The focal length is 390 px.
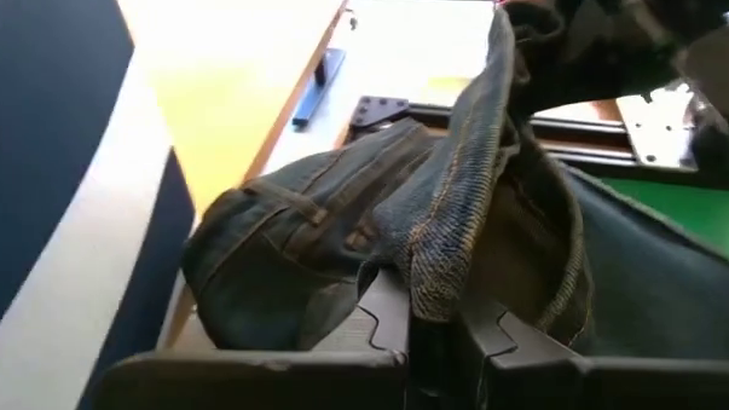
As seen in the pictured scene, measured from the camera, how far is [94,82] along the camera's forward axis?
0.184 metres

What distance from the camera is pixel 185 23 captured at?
68.8 cm

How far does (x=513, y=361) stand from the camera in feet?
0.181

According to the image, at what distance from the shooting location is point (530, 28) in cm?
19.6

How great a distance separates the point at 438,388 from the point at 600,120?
17.69 inches

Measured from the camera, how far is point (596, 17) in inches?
7.27

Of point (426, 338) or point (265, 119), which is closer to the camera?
point (426, 338)

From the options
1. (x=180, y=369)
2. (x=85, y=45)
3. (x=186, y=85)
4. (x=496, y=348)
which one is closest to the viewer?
(x=180, y=369)

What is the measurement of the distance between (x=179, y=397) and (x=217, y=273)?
0.711ft

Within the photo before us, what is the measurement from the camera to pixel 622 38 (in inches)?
7.04

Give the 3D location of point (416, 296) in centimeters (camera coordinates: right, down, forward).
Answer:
(1.1, 1.9, 7.9)

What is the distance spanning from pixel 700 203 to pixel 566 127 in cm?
14.4

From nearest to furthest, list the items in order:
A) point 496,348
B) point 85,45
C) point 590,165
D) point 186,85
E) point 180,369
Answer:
point 180,369, point 496,348, point 85,45, point 590,165, point 186,85

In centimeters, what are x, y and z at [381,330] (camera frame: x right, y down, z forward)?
(0.3, 2.1, 6.6)

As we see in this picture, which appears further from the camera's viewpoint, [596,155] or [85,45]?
[596,155]

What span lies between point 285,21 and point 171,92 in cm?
26.2

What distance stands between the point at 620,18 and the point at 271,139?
370 mm

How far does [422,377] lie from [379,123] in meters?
0.400

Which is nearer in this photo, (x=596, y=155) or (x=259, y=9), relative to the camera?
(x=596, y=155)

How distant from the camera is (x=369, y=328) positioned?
67mm

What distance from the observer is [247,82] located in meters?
0.543

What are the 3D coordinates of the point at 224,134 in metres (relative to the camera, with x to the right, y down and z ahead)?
(-0.163, -0.081, 0.460)

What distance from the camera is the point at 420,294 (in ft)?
0.261
